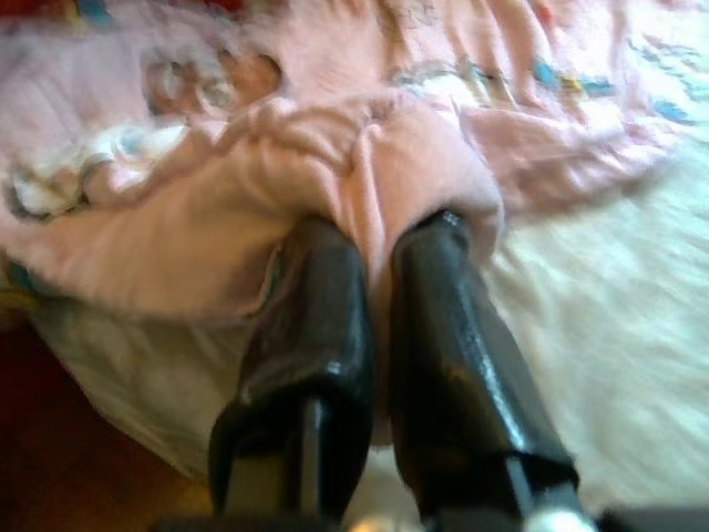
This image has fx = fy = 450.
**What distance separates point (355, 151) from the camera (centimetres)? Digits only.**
9.3

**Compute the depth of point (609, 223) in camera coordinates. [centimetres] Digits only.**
49.2

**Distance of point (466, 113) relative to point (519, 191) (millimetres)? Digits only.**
111

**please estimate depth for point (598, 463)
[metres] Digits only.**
0.348

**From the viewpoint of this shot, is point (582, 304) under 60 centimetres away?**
yes

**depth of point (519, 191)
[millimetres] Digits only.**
501

